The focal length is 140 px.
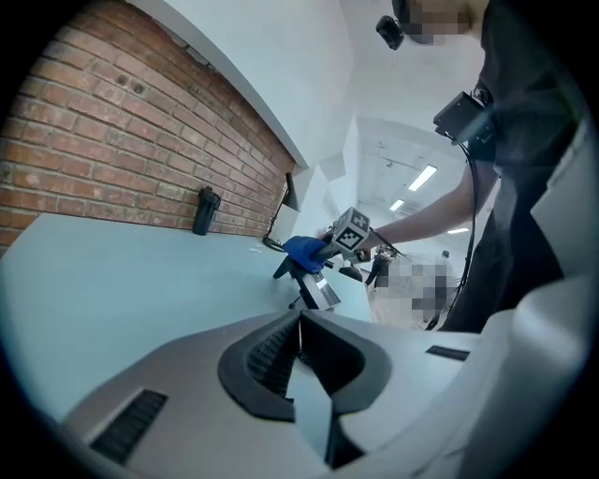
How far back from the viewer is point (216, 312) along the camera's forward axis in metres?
0.215

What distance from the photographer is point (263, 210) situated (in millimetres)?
986

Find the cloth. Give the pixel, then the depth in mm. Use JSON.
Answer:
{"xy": [304, 252], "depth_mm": 421}

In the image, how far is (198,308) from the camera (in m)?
0.203

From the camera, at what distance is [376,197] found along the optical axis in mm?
5196

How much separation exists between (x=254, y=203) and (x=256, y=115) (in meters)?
0.521

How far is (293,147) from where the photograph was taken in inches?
33.33

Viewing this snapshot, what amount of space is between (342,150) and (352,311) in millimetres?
1111

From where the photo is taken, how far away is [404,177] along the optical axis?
11.073ft

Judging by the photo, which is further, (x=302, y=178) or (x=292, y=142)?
(x=302, y=178)

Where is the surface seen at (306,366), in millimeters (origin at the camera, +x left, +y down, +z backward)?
(-11, 197, -173)

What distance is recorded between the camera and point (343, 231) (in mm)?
323

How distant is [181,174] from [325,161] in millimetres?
1016

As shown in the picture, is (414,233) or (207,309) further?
(414,233)

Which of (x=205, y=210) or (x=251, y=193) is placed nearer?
(x=205, y=210)

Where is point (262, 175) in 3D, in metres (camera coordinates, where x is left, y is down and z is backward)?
(0.237, -0.404, -0.846)

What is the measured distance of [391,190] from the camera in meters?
4.371

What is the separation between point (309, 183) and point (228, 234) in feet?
2.347
